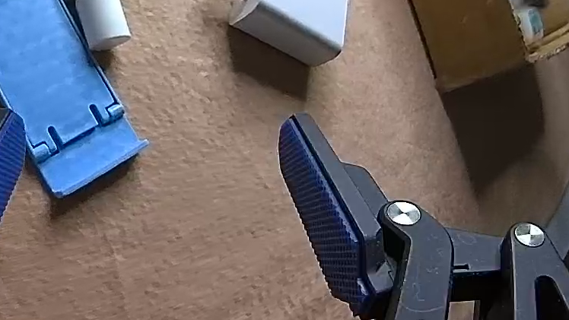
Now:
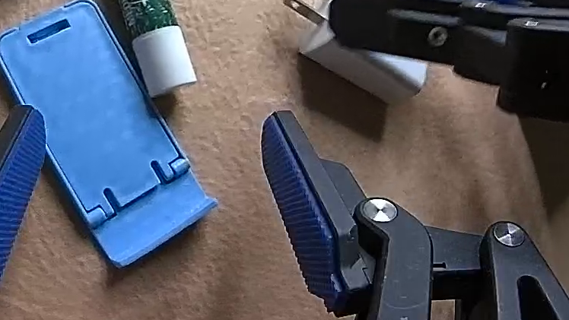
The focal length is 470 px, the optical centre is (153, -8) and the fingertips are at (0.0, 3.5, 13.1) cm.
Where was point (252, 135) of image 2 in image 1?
[181, 90]
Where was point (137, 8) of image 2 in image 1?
out of view
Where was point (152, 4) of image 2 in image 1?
out of view
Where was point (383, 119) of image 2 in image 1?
[306, 82]
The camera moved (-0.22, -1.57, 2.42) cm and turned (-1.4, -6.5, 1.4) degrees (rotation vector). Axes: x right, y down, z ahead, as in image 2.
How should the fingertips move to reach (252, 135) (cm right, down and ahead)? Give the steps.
Match in image 1: (181, 90)
Lens distortion: too large to triangulate
Depth ≈ 15.1 cm
Right of the camera ≈ 3.4 cm
Down from the camera ≈ 4.8 cm
Offset = (right, down, depth) - fingertips = (3.4, 4.8, 15.1) - (0.0, 3.5, 13.1) = (3.4, 1.3, 2.0) cm
Between the fingers? no
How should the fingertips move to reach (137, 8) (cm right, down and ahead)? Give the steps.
Match in image 1: out of view, so can't triangulate
Depth ≈ 14.3 cm
Right of the camera = (x - centre x) × depth / focal length = (137 - 153) × 14.3 / 470 = -0.5 cm
Down from the camera = (y - centre y) × depth / focal length = (8 - (-8)) × 14.3 / 470 = 0.5 cm
Offset = (right, down, depth) - fingertips = (-0.5, 0.5, 14.3) - (0.0, 3.5, 13.1) = (-0.5, -3.0, 1.2) cm
Between the fingers? no
